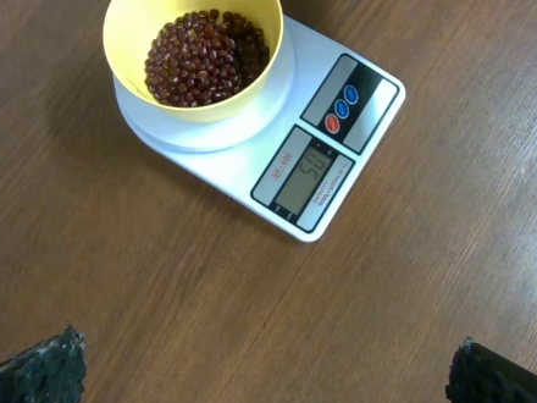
Is the scale at <282, 154> at a distance of less than 100 millimetres from the tips of the gripper fingers? (yes/no)
=> No
How should I move — left/right, up/down — so the gripper aims at the bowl at <136, 17>, in mm?
=> 98 to the left; 79 up
Which way is the display at <313, 166>, left or right of the gripper jaws?
=> right
